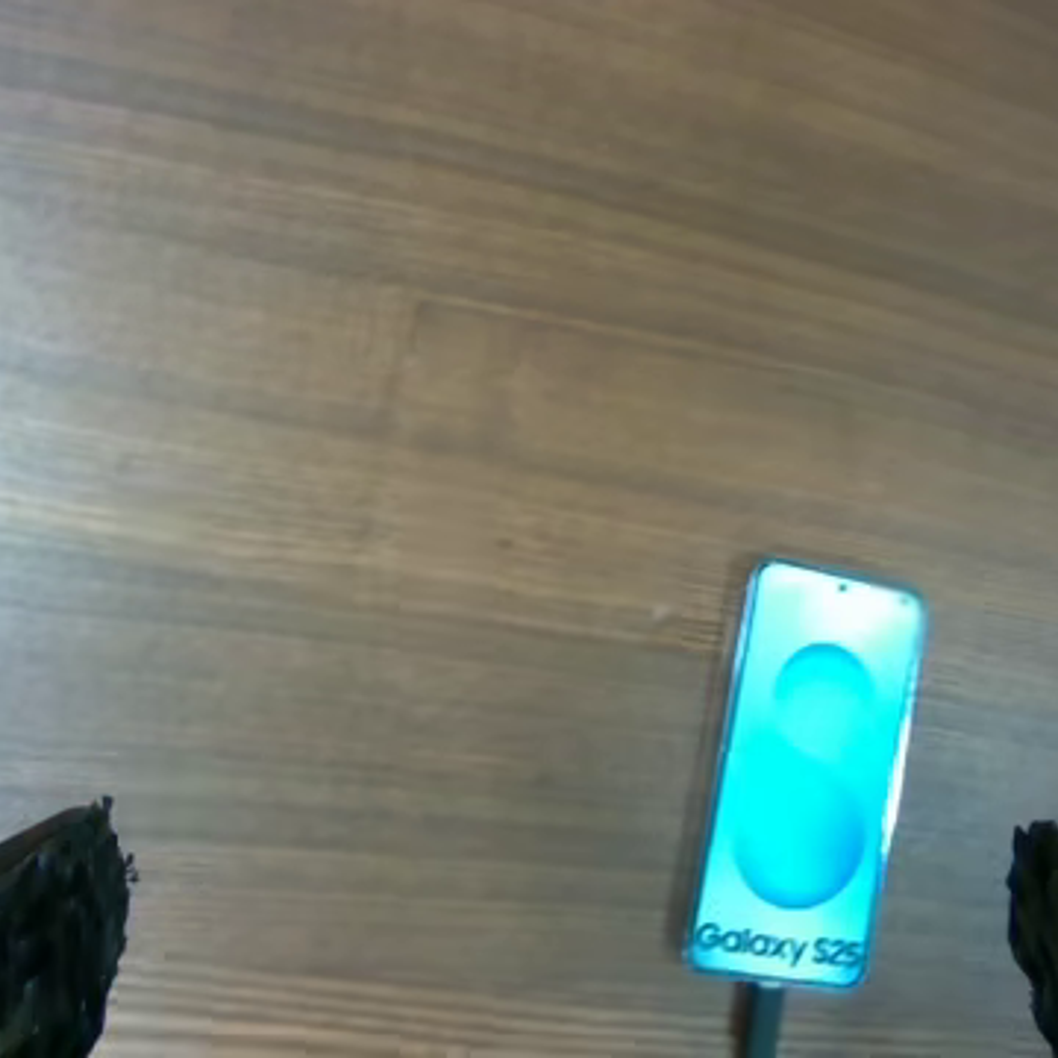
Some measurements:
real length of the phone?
145 mm
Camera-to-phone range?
348 mm
